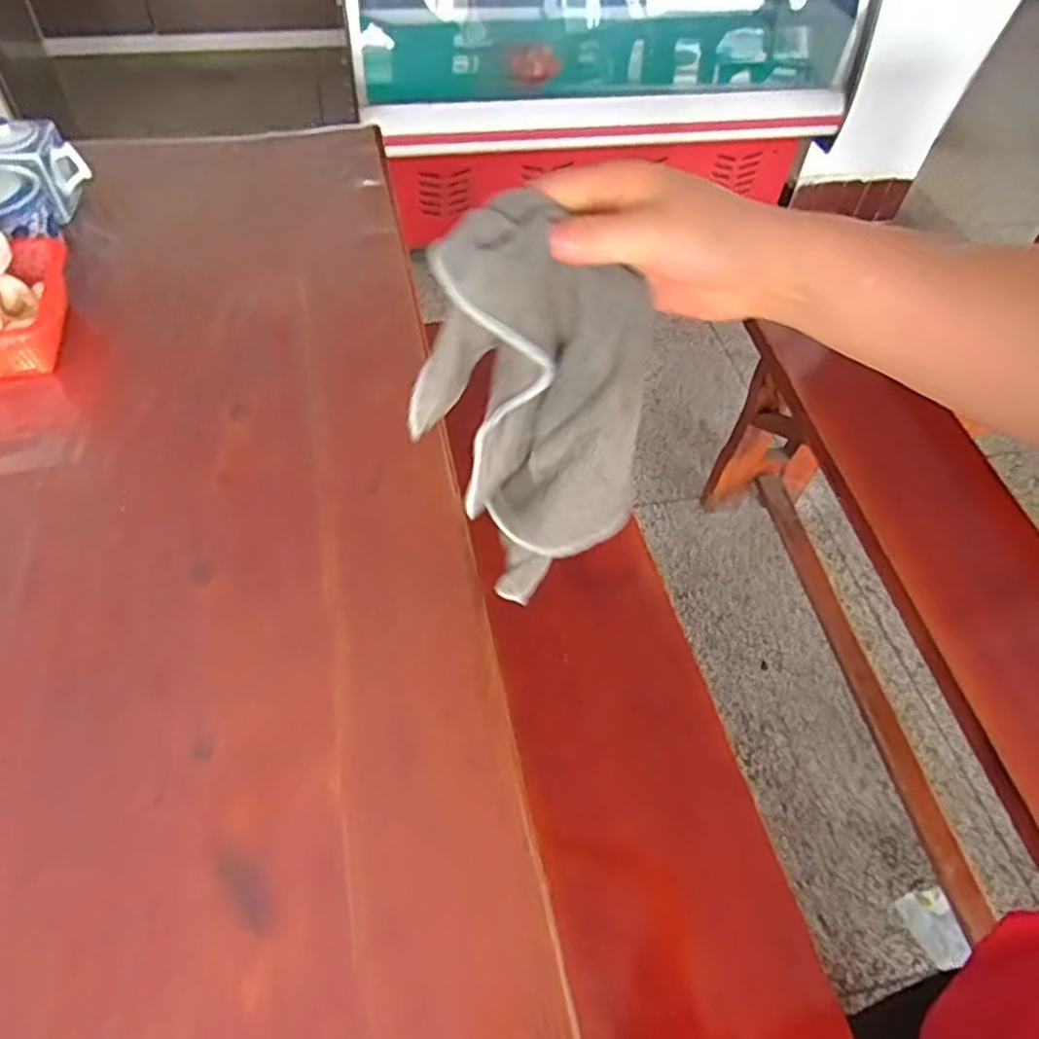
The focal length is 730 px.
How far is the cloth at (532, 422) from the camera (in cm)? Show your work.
Edges: (548, 198), (500, 598)
Physical size ≈ 21.6 cm
Apparent size = √((548 − 500)² + (598 − 198)²) = 403 px
Depth = focal length × physical size / apparent size = 730 × 21.6 / 403 = 39.1 cm
